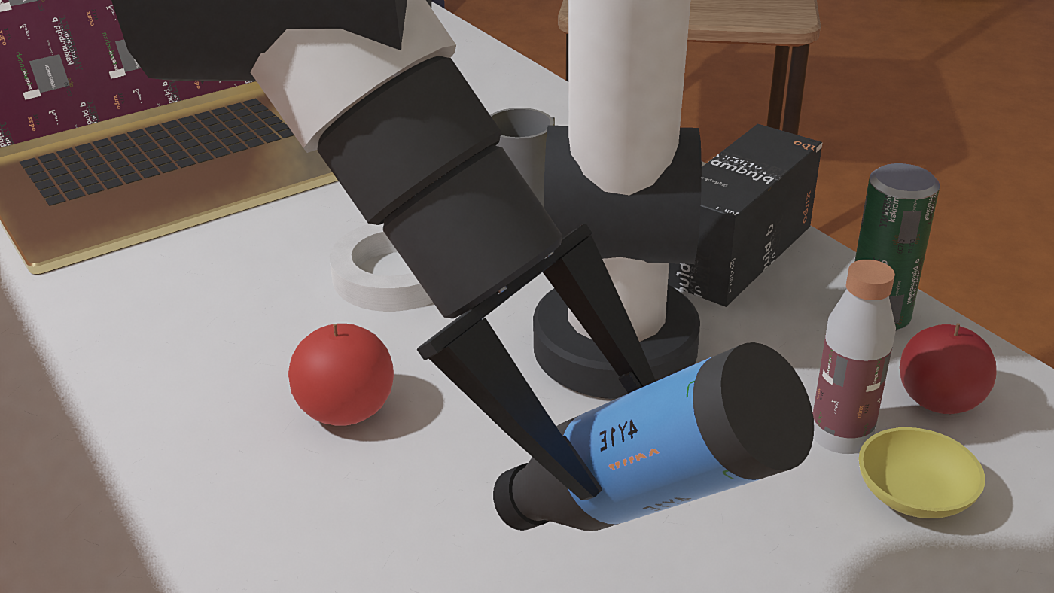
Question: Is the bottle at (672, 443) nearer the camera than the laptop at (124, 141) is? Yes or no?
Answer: yes

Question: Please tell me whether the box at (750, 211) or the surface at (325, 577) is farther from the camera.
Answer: the box at (750, 211)

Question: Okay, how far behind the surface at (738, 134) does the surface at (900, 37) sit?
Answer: 451 millimetres

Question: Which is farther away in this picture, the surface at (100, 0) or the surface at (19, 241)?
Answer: the surface at (100, 0)

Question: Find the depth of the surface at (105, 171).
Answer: 1186 millimetres

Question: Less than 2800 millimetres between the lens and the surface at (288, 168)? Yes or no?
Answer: yes

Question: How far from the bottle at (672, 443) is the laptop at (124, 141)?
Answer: 958 millimetres

